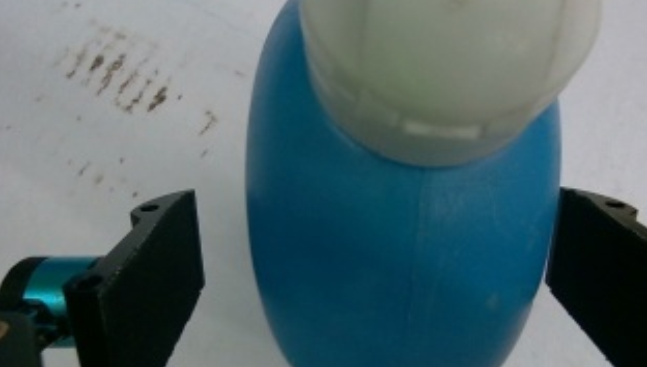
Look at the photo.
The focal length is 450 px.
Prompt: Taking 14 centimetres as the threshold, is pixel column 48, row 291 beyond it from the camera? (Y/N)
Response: N

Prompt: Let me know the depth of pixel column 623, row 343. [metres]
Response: 0.079 metres

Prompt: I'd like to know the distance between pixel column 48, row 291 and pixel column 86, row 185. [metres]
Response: 0.186 metres

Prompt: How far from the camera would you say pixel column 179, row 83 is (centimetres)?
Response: 25.9 centimetres

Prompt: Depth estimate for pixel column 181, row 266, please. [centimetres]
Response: 9.4 centimetres

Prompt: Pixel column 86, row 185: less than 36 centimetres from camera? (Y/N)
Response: Y

